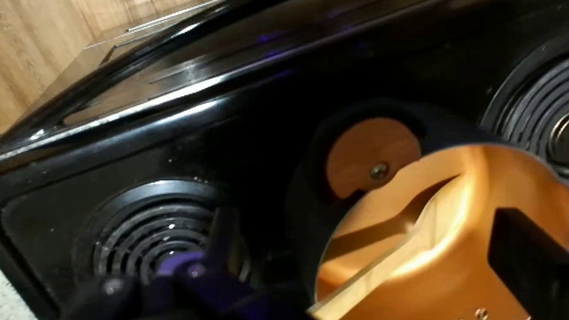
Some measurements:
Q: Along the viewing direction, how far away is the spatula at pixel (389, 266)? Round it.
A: Roughly 0.41 meters.
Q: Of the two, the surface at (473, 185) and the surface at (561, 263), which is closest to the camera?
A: Going with the surface at (561, 263).
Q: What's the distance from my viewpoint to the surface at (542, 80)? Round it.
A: The depth is 0.47 meters.
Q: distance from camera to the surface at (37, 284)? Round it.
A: The camera is 0.43 meters from the surface at (37, 284).
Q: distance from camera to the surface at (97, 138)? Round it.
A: Approximately 0.40 meters.
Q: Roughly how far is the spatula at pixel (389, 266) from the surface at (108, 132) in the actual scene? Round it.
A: Looks like 0.27 meters.
